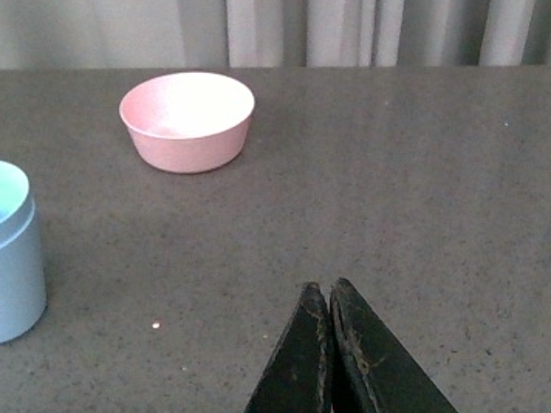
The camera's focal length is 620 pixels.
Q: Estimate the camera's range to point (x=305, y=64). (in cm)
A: 73.2 cm
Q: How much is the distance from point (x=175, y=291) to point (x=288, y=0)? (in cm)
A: 39.2 cm
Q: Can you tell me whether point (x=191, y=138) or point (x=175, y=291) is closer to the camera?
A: Point (x=175, y=291)
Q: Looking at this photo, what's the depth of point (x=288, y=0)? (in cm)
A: 67.8 cm
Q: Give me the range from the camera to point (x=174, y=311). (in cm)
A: 41.4 cm
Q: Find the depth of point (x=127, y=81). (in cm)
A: 68.3 cm
